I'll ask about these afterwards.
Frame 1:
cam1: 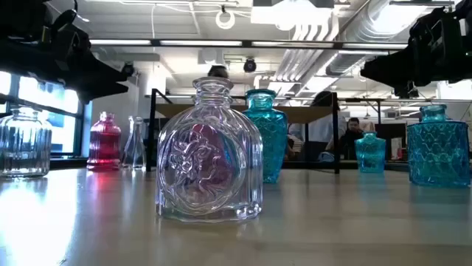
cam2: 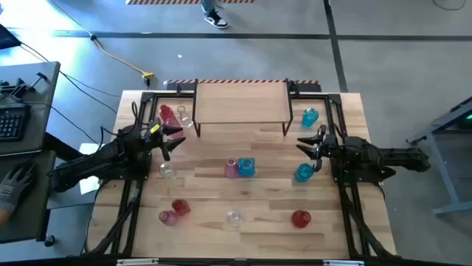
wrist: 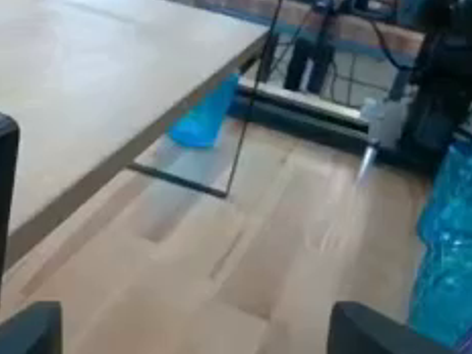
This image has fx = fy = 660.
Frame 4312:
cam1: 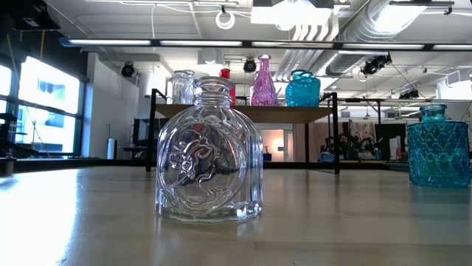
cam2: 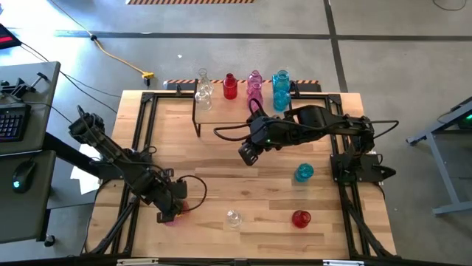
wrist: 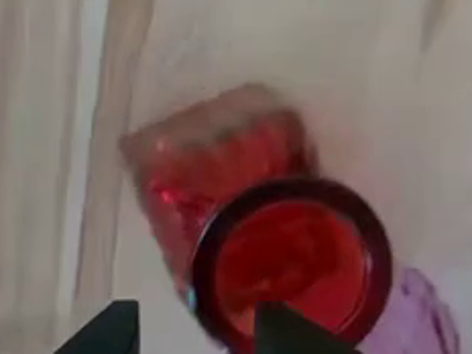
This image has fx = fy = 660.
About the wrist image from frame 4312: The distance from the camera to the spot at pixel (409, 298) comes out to 24.4 cm.
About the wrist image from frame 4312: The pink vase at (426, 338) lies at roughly 24.8 cm from the camera.
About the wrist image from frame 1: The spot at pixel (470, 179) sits 56.1 cm from the camera.
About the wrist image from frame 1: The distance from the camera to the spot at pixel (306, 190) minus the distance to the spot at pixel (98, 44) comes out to 27.5 cm.
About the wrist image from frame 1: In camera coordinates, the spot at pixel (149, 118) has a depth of 26.6 cm.
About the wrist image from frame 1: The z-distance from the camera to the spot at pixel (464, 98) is 72.2 cm.
